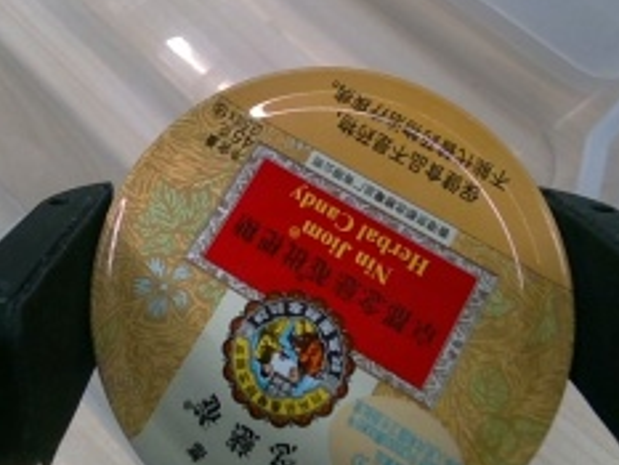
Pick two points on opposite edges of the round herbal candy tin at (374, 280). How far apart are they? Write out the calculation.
Actual size ~ 6.5 cm
Edges: (96, 280), (567, 280)
Size in pixels = 567 - 96 = 471 px
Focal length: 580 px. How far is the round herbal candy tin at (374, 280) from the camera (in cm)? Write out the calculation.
Depth = focal length * actual size / size in pixels = 580 * 6.5 / 471 = 8.0 cm
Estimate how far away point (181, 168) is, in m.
0.083
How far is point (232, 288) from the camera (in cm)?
7.9
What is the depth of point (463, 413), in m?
0.076
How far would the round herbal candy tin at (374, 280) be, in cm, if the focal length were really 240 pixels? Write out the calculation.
Depth = focal length * actual size / size in pixels = 240 * 6.5 / 471 = 3.3 cm
